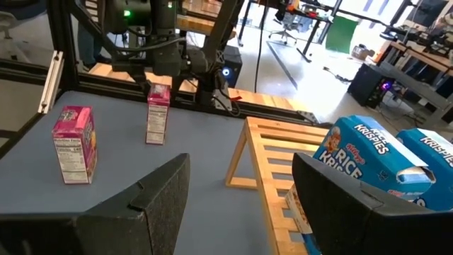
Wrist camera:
If the hand keeps moving straight where it points, how far until the fingertips are level with the pink box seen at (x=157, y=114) in millimeters? Number only.
Answer: 358
Is the pink box left or right of the gripper, and by how much in millimeters?
Answer: 151 to the left
